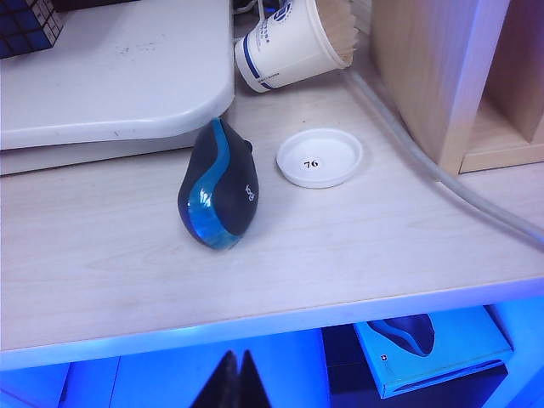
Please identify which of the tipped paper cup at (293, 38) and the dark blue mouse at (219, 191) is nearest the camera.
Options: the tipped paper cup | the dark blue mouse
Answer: the dark blue mouse
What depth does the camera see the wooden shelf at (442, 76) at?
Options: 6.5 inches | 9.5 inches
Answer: 9.5 inches
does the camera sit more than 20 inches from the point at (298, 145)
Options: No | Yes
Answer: No
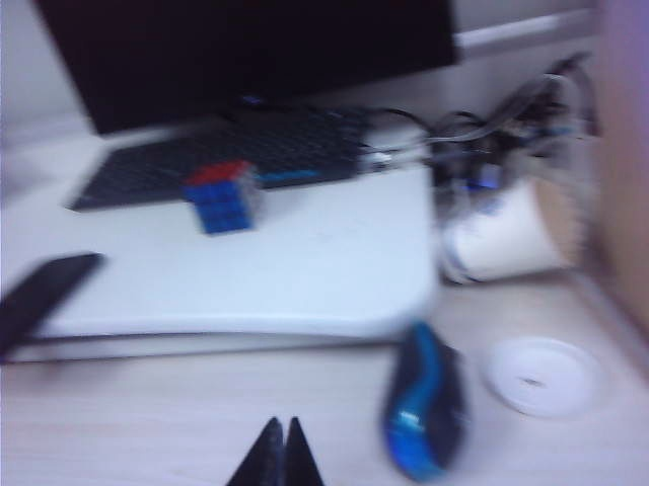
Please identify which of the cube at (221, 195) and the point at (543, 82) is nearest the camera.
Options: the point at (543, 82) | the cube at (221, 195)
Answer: the cube at (221, 195)
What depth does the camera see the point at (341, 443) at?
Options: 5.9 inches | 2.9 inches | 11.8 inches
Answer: 11.8 inches
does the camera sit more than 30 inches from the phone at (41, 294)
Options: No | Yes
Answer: No
